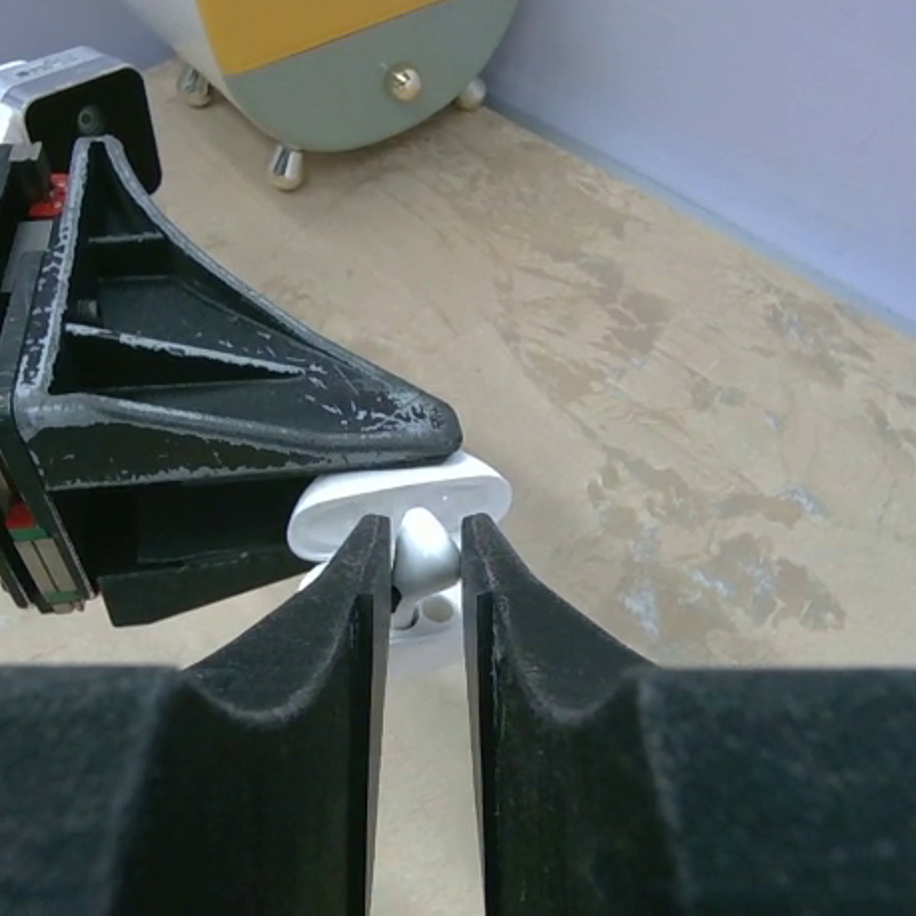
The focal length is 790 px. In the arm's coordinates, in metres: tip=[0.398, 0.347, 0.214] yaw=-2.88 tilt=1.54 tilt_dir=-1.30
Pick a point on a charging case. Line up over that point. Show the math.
Charging case: at (396, 499)
Spot straight below the gripper: (434, 790)
Error right in the image: about -0.006 m
Error up in the image: about 0.010 m
Image right, in the arm's axes = (cos(yaw), sin(yaw)) = (cos(-2.88), sin(-2.88)) = (-0.966, -0.259)
Image up, in the arm's axes = (-sin(yaw), cos(yaw)) = (0.259, -0.966)
Move = error right * image right + error up * image up = -0.006 * (-0.966, -0.259) + 0.010 * (0.259, -0.966) = (0.008, -0.008) m
New position = tip + move = (0.398, 0.347) + (0.008, -0.008) = (0.406, 0.339) m
Distance to move = sqrt(0.008^2 + (-0.008)^2) = 0.011 m
Lined up before moving (within 0.02 m)? 0.011 < 0.02, so yes
